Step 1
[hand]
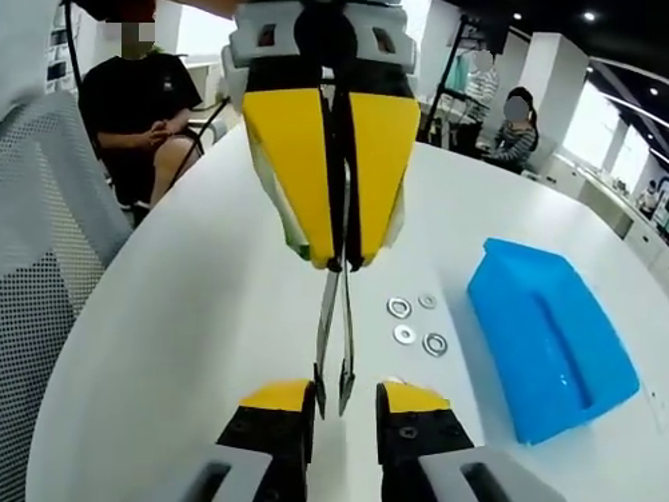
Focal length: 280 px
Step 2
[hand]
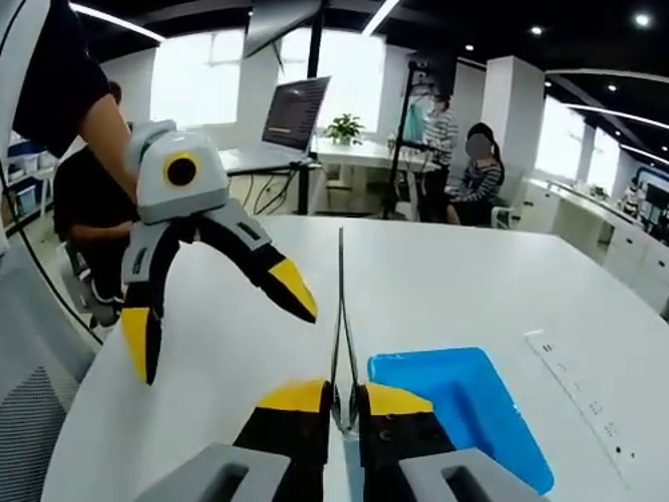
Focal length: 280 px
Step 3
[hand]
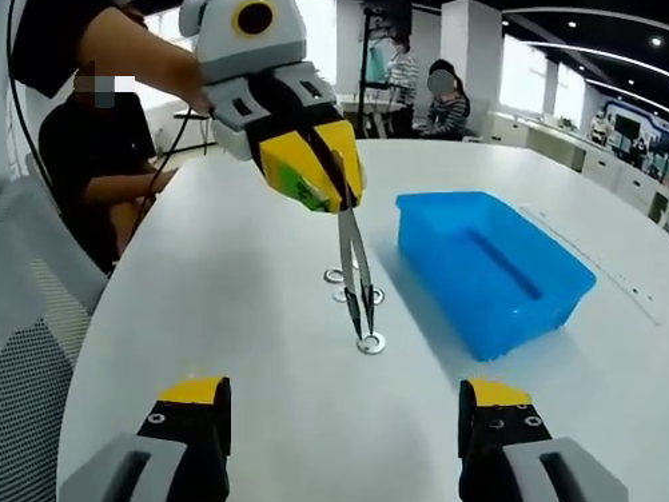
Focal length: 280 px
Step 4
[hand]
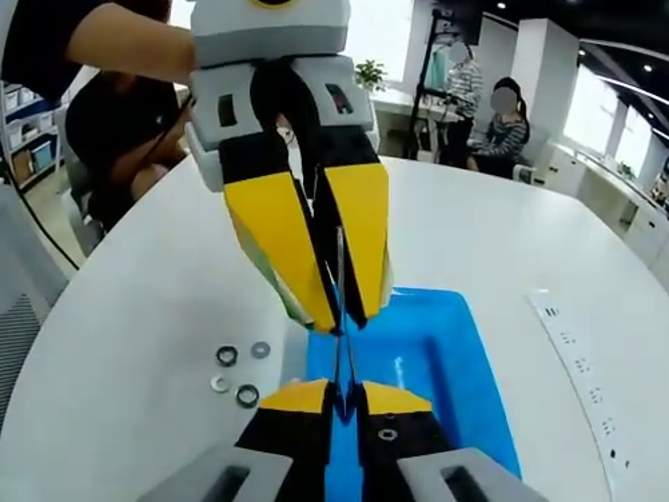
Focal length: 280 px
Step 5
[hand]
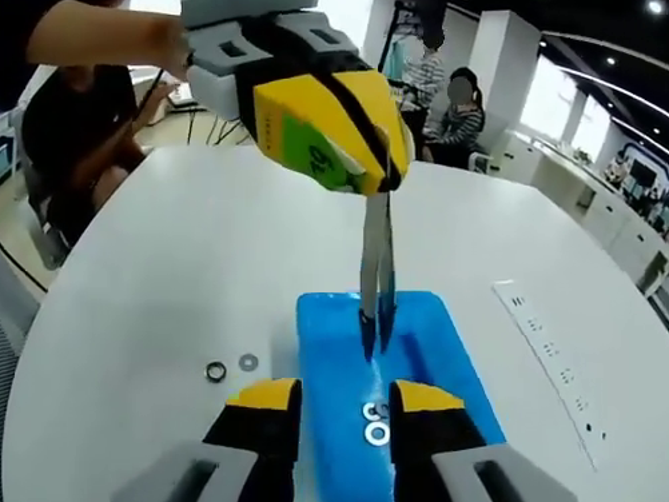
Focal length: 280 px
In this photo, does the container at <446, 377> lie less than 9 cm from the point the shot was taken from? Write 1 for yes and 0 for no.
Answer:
0
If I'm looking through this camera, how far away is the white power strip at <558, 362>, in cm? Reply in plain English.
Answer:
The camera is 23.6 cm from the white power strip at <558, 362>.
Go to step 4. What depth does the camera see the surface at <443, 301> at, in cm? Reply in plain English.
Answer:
The camera is 21.2 cm from the surface at <443, 301>.
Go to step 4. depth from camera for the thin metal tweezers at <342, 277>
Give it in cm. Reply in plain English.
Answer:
About 7.4 cm.
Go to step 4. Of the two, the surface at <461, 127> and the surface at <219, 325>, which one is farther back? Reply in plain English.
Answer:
The surface at <461, 127> is more distant.
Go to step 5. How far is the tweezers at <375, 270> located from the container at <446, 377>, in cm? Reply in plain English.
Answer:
Close to 15.1 cm.
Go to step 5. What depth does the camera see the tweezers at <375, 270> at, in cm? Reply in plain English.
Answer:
Close to 10.3 cm.
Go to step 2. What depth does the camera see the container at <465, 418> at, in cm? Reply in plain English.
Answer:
Roughly 21.8 cm.
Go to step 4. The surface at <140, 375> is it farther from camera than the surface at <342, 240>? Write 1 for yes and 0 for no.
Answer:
1
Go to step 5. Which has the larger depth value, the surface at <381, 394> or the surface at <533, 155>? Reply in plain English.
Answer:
It's the surface at <533, 155>.
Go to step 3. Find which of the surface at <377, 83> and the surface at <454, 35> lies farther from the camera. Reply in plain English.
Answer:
Probably the surface at <454, 35>.
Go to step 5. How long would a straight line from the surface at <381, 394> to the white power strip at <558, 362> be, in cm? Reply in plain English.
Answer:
23.2 cm
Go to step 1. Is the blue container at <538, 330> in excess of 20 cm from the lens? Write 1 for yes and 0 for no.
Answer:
0
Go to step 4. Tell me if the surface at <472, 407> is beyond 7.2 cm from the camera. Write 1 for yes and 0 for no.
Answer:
1
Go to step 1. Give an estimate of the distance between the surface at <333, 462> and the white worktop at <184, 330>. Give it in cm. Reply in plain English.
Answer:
approx 11.7 cm
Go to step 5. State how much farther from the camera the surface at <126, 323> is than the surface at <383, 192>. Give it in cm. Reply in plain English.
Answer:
Estimated 12.4 cm.
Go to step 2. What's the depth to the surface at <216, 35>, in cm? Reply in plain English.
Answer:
Depth: 318.4 cm.
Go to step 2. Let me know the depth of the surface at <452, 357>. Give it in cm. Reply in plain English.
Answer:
I'd estimate 24.2 cm.
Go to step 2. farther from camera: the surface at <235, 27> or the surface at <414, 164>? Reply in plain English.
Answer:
The surface at <235, 27>.
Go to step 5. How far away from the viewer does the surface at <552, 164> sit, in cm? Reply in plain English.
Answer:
Approximately 209.5 cm.
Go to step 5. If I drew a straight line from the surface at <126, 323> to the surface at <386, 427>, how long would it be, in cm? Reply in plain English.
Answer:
~24.5 cm
